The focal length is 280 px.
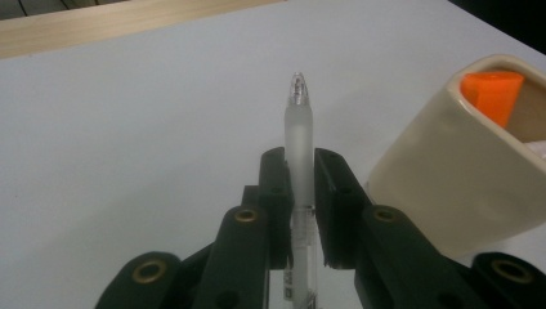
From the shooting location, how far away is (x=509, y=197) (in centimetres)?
13.3

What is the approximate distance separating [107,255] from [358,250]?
15.8cm

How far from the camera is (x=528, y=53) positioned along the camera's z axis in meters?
0.421

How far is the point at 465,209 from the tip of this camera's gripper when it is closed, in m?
0.107

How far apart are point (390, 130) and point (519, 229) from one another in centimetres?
14.6

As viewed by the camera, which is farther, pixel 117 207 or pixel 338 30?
pixel 338 30

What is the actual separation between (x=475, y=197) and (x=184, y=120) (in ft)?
0.688

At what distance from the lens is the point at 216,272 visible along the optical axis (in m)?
0.052

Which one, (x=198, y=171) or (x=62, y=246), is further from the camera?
(x=198, y=171)

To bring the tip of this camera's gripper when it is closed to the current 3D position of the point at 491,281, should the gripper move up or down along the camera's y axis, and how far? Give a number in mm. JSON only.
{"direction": "down", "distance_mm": 17}

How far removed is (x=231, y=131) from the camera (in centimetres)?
23.9

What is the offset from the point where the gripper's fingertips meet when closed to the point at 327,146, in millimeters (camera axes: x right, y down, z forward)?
(38, -15, 134)

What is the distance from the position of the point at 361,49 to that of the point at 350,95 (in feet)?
0.308

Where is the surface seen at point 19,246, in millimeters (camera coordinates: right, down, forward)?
(-148, 54, 163)

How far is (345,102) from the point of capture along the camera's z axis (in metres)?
0.286

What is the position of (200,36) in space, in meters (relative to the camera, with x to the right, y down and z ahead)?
(-0.081, -0.131, 0.309)

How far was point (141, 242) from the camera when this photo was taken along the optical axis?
175 mm

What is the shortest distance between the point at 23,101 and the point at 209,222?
0.182 m

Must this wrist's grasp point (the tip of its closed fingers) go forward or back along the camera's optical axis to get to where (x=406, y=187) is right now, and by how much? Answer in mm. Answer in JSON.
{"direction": "forward", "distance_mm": 66}

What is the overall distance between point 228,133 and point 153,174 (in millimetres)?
68

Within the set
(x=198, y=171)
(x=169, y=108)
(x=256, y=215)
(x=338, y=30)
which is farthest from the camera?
(x=338, y=30)

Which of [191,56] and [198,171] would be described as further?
[191,56]

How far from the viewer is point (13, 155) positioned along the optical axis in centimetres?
19.4

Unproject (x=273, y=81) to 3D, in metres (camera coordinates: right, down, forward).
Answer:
(0.000, -0.075, 0.285)

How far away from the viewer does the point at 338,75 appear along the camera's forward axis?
0.311 m

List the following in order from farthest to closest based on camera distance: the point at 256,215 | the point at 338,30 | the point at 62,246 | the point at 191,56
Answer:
1. the point at 338,30
2. the point at 191,56
3. the point at 62,246
4. the point at 256,215

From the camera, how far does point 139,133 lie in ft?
0.730
